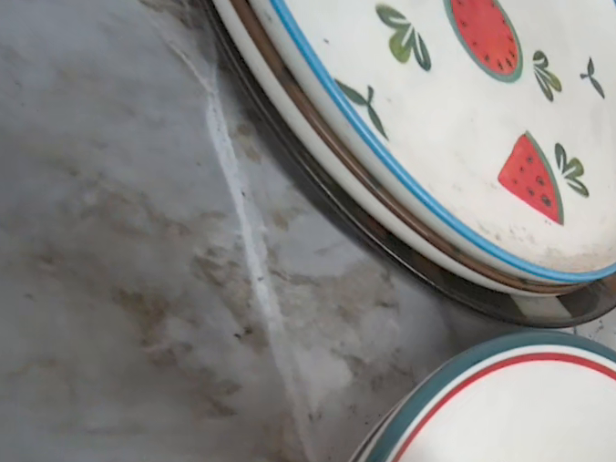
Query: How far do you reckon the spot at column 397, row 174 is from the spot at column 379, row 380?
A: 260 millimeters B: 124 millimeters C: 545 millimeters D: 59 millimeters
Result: D
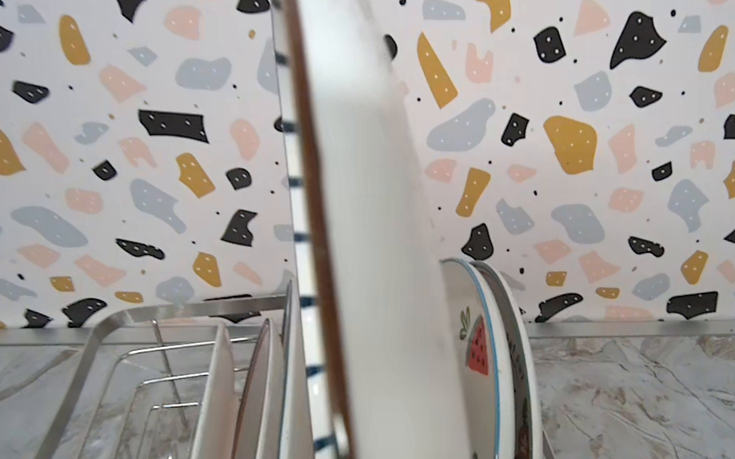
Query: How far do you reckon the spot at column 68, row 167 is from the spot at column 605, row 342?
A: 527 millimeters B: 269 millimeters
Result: A
